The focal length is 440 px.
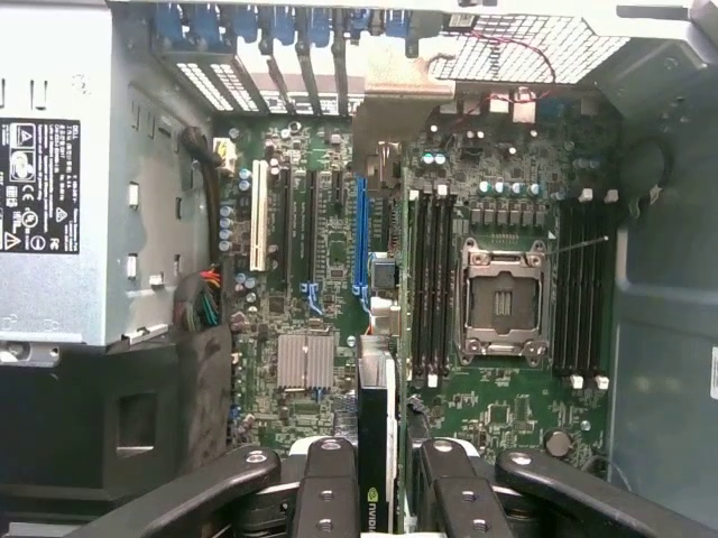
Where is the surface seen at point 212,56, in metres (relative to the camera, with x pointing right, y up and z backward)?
(-0.082, 0.123, -0.248)

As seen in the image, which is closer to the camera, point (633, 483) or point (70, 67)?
point (70, 67)

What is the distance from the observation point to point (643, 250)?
32.8 cm

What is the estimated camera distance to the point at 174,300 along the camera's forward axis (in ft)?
0.953

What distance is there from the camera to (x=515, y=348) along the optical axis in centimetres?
35.5

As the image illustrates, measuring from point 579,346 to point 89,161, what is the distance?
0.360 m

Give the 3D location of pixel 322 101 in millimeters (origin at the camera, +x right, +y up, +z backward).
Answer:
(-26, 126, -320)

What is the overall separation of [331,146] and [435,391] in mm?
216

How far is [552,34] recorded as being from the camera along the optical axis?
249mm

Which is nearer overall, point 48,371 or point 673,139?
point 48,371

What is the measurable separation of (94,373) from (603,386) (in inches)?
13.63

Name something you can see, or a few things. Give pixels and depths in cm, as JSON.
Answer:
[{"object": "green motherboard", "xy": [494, 416], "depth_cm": 36.0}, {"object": "gpu", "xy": [377, 409], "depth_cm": 12.6}]

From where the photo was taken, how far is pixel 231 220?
35.3 cm

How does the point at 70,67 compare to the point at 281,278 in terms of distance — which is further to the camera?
the point at 281,278

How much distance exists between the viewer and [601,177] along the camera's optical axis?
0.352 meters

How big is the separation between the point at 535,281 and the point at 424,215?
10.5 cm

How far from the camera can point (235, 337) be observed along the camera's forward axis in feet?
1.171

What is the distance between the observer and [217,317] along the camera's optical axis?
1.096 feet
